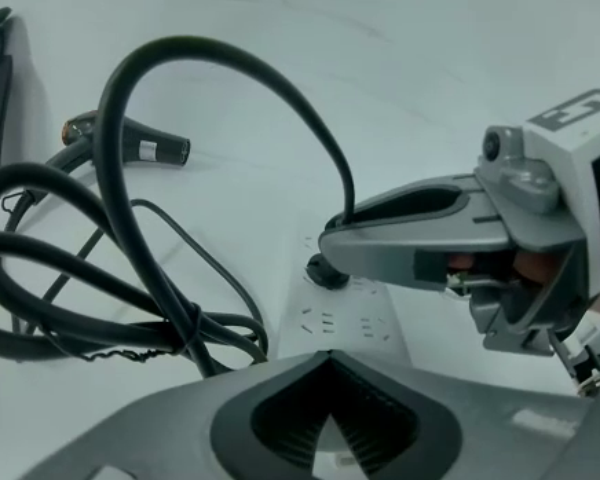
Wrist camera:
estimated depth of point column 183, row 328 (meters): 0.079
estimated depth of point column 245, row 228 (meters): 0.246
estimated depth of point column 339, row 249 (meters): 0.115
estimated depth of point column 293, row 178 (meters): 0.417
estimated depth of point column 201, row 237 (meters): 0.217
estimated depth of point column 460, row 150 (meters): 0.376
